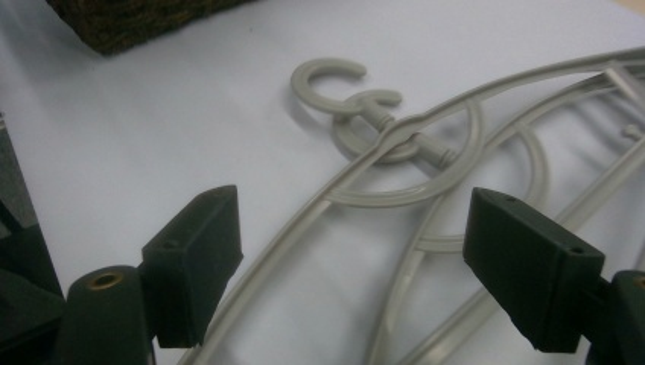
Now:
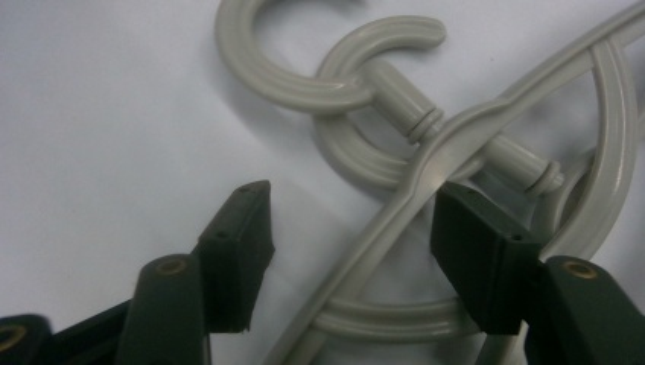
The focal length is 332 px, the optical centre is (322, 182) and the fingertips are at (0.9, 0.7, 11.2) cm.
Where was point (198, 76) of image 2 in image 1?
[276, 103]
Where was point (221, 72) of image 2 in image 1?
[289, 102]
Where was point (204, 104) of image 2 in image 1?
[278, 115]
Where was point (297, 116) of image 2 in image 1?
[325, 124]
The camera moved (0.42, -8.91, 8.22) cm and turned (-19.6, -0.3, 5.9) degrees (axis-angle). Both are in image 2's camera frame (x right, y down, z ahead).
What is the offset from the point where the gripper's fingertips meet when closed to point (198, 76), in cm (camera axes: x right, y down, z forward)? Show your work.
Match in image 1: (276, 103)
Lens distortion: small
Without the rotation = (276, 103) rotated by (19.6, 0.3, -5.9) degrees = (255, -27)
Disparity in y = -27 - 76 = -103 px
Pixels from centre = -27 - 182 = -209 px
Depth = (focal length * move down - pixels from centre * move ahead) / disparity = (332 * (-8.91) - (-209) * 8.22) / (-103) = (-2958.12 - (-1717.98)) / (-103) = -1240.14 / (-103) = 12.0 cm
Right of the camera = (x - centre x) * depth / focal length = (198 - 322) * 12.0 / 332 = -4.5 cm
Down from the camera = (y - centre y) * depth / focal length = (76 - 182) * 12.0 / 332 = -3.8 cm
From the fingertips = (right, down, depth) - fingertips = (-4.5, -3.8, 12.0) - (0.9, 0.7, 11.2) = (-5.4, -4.5, 0.8) cm
Would closing now pinch that exact spot? no
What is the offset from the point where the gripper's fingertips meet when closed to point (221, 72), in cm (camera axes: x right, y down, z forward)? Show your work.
Match in image 1: (289, 102)
Lens distortion: small
Without the rotation = (289, 102) rotated by (19.6, 0.3, -5.9) degrees = (270, -30)
Disparity in y = -30 - 72 = -102 px
Pixels from centre = -30 - 182 = -212 px
Depth = (focal length * move down - pixels from centre * move ahead) / disparity = (332 * (-8.91) - (-212) * 8.22) / (-102) = (-2958.12 - (-1742.64)) / (-102) = -1215.48 / (-102) = 11.9 cm
Right of the camera = (x - centre x) * depth / focal length = (221 - 322) * 11.9 / 332 = -3.6 cm
Down from the camera = (y - centre y) * depth / focal length = (72 - 182) * 11.9 / 332 = -3.9 cm
From the fingertips = (right, down, depth) - fingertips = (-3.6, -3.9, 11.9) - (0.9, 0.7, 11.2) = (-4.5, -4.6, 0.7) cm
Would closing now pinch that exact spot? no
